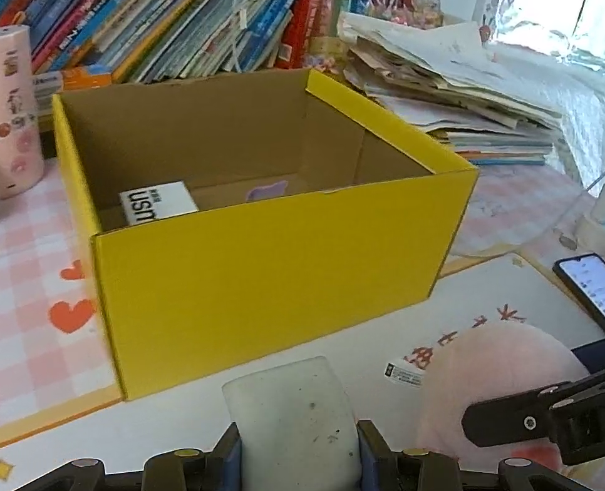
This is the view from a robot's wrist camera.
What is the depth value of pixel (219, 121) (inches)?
16.2 inches
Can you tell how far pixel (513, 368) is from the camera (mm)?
173 millimeters
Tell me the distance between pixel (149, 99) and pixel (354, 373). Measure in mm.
271 millimeters
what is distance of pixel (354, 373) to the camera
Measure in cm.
29.1 centimeters
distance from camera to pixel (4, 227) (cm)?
36.4 centimeters
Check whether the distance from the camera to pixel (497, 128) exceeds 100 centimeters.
no
